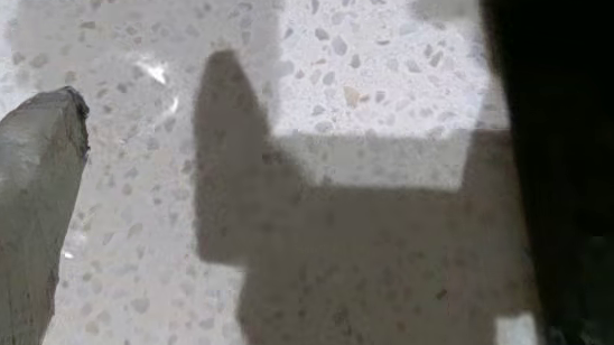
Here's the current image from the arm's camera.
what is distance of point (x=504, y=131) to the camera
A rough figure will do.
around 7 inches
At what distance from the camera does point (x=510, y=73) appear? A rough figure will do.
around 7 inches
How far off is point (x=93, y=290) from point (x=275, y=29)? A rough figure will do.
around 3 inches
